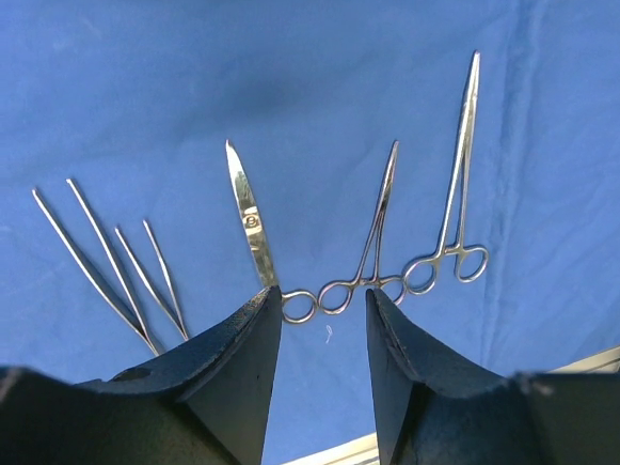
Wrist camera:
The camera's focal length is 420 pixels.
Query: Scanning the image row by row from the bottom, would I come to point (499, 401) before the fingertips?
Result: Yes
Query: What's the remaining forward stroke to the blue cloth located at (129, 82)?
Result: 9.1 cm
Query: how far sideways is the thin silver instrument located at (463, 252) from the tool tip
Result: 9.2 cm right
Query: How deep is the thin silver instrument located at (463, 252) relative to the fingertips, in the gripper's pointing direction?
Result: 10.7 cm
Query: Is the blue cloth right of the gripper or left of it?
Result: Left
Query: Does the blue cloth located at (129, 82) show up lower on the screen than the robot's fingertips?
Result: No
